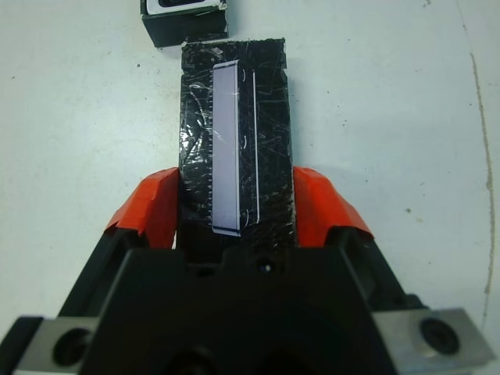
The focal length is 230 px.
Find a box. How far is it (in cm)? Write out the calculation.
Position in the image: (235, 155)
Opposite edges: (180, 153), (290, 149)
Apparent span = √((290 − 180)² + (153 − 149)²) = 110 px
Physical span ≈ 5.7 cm
Depth = focal length × physical span / apparent span = 230 × 5.7 / 110 = 11.9 cm
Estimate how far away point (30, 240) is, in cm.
14.8
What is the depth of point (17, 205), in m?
0.151
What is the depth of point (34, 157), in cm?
15.6
